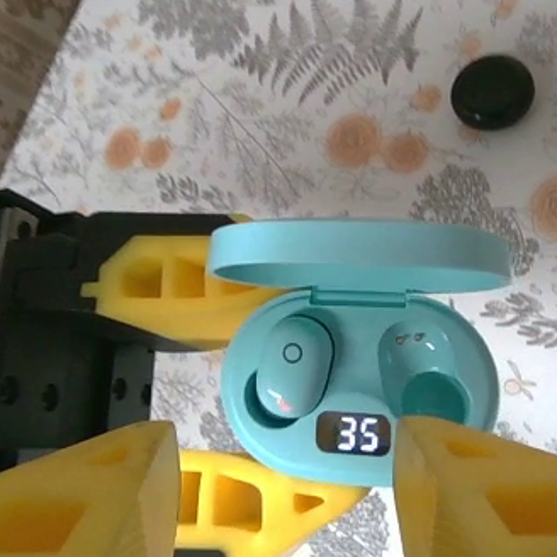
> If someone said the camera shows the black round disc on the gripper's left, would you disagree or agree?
disagree
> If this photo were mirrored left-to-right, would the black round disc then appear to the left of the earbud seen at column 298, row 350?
yes
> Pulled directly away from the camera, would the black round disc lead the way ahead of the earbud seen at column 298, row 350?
yes
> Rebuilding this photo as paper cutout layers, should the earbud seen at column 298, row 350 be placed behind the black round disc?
no
